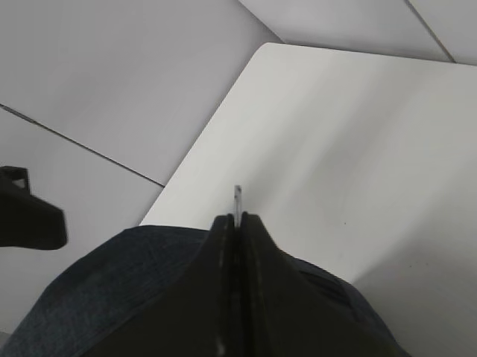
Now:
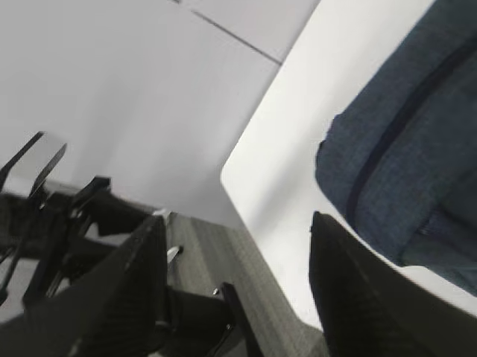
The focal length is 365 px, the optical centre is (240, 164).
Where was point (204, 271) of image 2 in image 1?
out of view
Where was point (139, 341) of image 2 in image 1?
on the gripper
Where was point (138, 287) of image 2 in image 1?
on the gripper
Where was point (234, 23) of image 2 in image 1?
[96, 144]
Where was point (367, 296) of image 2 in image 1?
on the gripper
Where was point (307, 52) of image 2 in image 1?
[179, 178]
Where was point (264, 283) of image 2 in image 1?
out of view
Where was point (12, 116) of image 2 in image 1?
out of view
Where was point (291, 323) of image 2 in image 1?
out of view
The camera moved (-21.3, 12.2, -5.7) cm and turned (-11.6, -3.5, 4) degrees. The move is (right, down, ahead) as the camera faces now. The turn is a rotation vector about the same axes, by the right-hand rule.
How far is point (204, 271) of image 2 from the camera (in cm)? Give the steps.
Match in image 1: out of view, so can't triangulate
Estimated depth: about 218.6 cm
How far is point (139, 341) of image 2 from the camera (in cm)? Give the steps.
Match in image 1: it moves with the camera, so can't triangulate
Estimated depth: about 9.2 cm
